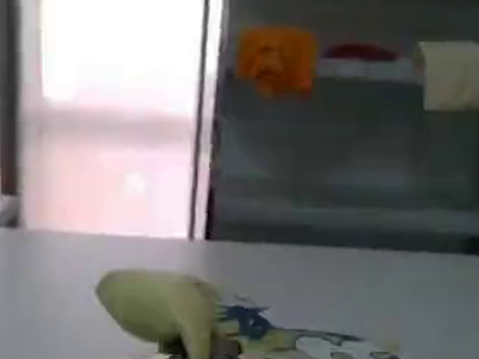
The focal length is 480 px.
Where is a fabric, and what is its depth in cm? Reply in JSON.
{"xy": [465, 65], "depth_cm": 110.0}
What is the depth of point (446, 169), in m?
1.53
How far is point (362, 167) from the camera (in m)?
1.52
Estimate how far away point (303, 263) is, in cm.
58.1
